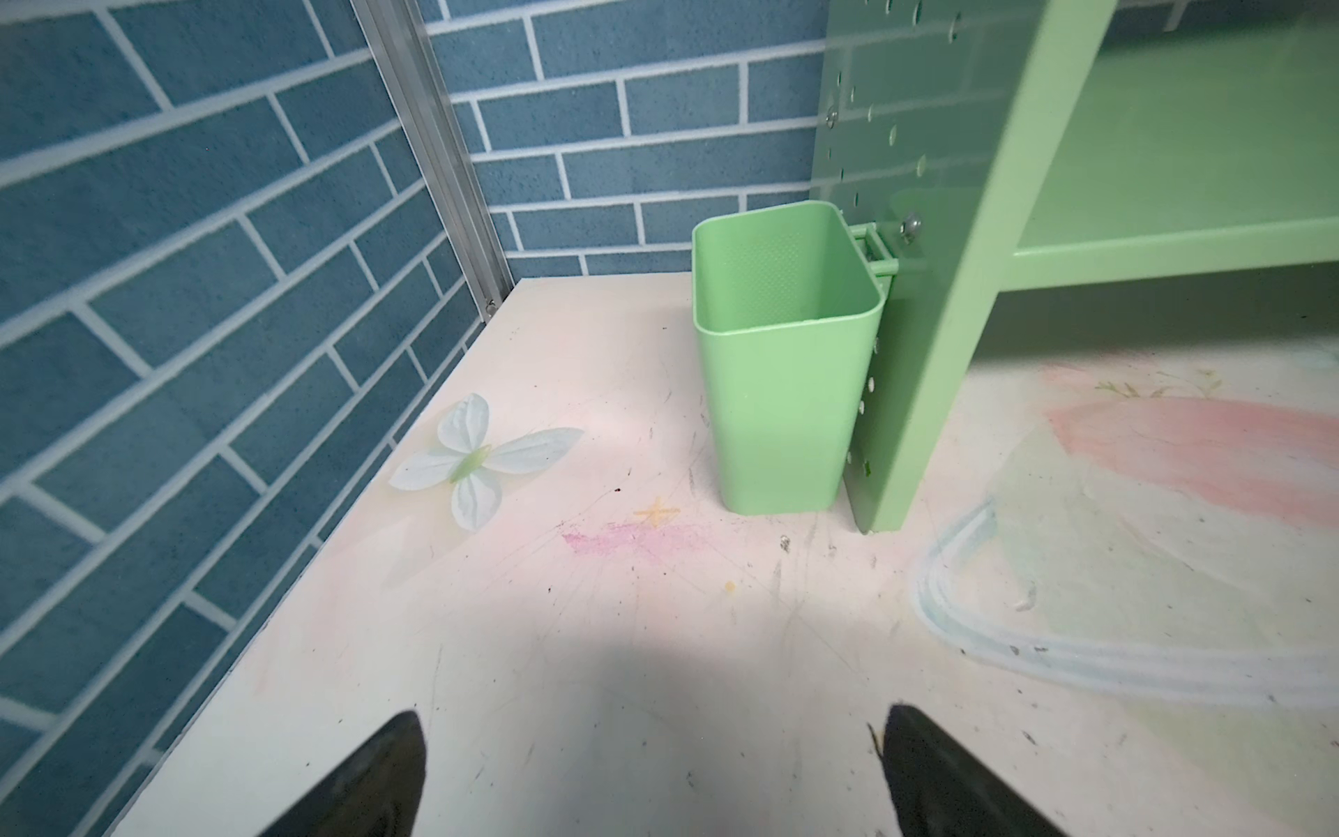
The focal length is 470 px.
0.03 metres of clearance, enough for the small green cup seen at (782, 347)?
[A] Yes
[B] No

B

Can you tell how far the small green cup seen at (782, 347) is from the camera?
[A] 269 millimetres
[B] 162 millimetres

B

